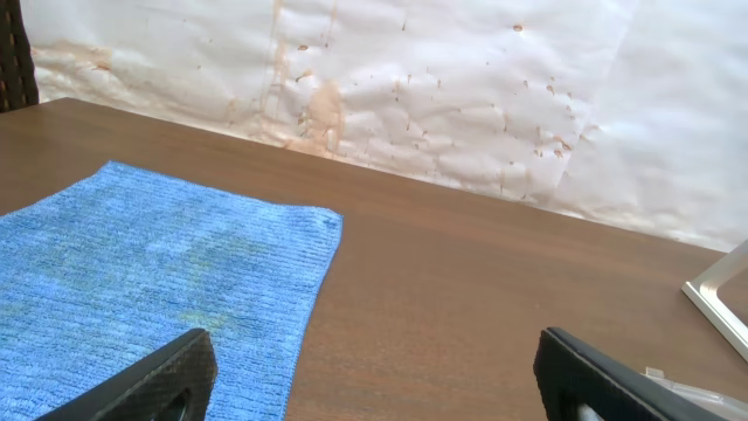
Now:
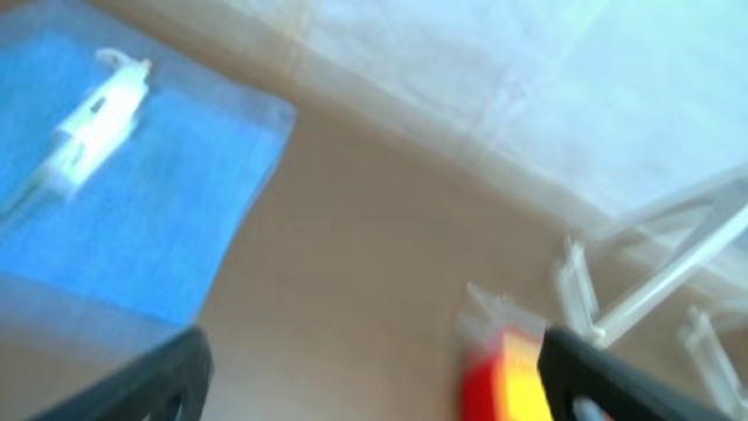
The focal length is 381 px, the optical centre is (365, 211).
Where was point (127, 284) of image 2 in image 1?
hidden
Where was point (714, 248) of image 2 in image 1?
out of view
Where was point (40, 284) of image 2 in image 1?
hidden
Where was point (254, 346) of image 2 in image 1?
out of view
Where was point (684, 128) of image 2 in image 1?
out of view
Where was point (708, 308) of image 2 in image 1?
out of view
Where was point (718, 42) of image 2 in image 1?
out of view
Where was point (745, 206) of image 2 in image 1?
out of view
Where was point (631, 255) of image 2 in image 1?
out of view
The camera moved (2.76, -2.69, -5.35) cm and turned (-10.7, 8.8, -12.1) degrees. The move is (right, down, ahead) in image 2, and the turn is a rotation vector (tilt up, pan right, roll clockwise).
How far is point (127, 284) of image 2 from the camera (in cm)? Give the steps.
Same point in image 1: hidden, so can't triangulate
Depth by eye: about 30.5 cm
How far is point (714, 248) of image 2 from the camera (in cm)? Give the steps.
Same point in image 1: out of view, so can't triangulate
Depth by eye: about 40.3 cm
